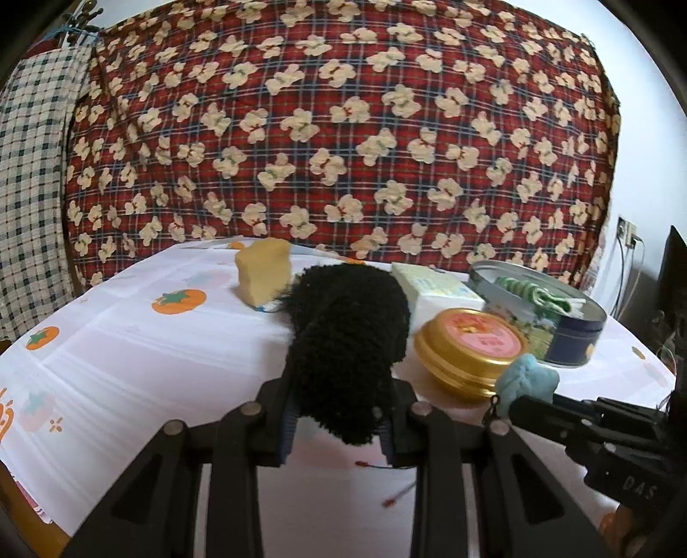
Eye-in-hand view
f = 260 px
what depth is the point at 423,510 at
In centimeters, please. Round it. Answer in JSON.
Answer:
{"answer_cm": 4}
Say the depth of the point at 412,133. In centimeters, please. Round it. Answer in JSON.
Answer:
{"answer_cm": 44}
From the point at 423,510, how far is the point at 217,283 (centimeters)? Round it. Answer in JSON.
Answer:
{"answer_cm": 41}
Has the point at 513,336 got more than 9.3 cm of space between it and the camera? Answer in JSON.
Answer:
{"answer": true}
